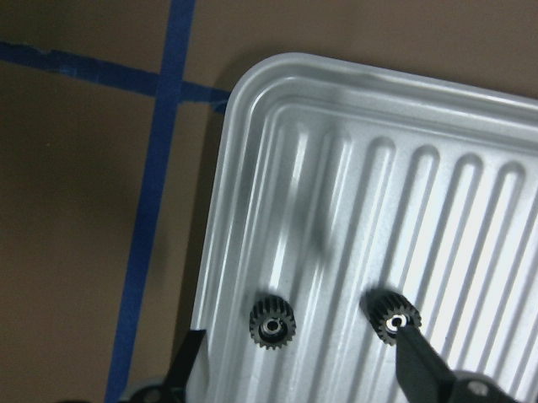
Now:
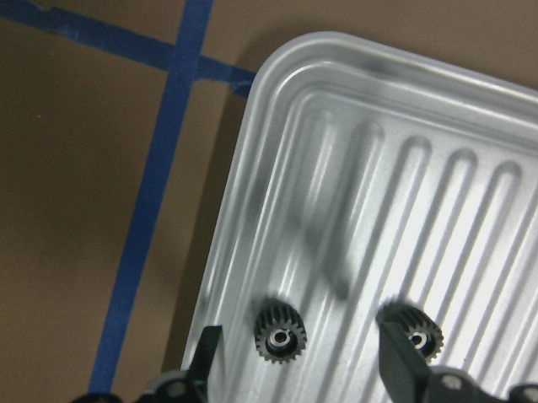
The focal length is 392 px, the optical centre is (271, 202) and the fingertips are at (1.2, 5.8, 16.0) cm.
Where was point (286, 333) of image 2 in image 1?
[277, 321]
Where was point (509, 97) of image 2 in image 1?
[461, 96]
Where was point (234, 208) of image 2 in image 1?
[221, 213]
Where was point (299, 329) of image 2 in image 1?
[288, 317]
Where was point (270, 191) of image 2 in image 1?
[253, 195]
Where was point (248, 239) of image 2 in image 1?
[237, 239]
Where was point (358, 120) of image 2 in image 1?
[327, 127]
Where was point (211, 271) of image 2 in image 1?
[205, 270]
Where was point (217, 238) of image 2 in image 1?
[208, 240]
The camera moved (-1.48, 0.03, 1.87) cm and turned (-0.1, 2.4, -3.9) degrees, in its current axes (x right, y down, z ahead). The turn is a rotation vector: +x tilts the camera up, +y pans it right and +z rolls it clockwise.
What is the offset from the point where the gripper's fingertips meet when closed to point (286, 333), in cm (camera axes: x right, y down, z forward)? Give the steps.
In image 1: (277, 321)
Lens distortion: small
With the camera's turn undone = (277, 321) rotated by (0.1, -2.4, 3.9) degrees = (253, 320)
Parallax in x = 253 - 286 = -33 px
Pixels from centre = 253 - 271 = -18 px
Depth = (focal length * move right - pixels from centre * move ahead) / parallax = (392 * (-1.48) - (-18) * 1.87) / (-33) = (-580.16 - (-33.66)) / (-33) = -546.5 / (-33) = 16.6 cm
Right of the camera = (x - centre x) * depth / focal length = (286 - 271) * 16.6 / 392 = 0.6 cm
Down from the camera = (y - centre y) * depth / focal length = (333 - 202) * 16.6 / 392 = 5.5 cm
Offset = (right, down, depth) - fingertips = (0.6, 5.5, 16.6) - (1.2, 5.8, 16.0) = (-0.6, -0.3, 0.6) cm
Between the fingers? maybe
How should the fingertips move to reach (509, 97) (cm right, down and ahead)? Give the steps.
In image 1: (461, 96)
Lens distortion: small
With the camera's turn undone = (461, 96) rotated by (0.1, -2.4, 3.9) degrees = (448, 110)
Parallax in x = 448 - 509 = -61 px
Pixels from centre = 448 - 271 = 177 px
Depth = (focal length * move right - pixels from centre * move ahead) / parallax = (392 * (-1.48) - 177 * 1.87) / (-61) = (-580.16 - 330.99) / (-61) = -911.15 / (-61) = 14.9 cm
Right of the camera = (x - centre x) * depth / focal length = (509 - 271) * 14.9 / 392 = 9.0 cm
Down from the camera = (y - centre y) * depth / focal length = (97 - 202) * 14.9 / 392 = -4.0 cm
Offset = (right, down, depth) - fingertips = (9.0, -4.0, 14.9) - (1.2, 5.8, 16.0) = (7.8, -9.8, -1.1) cm
Between the fingers? no
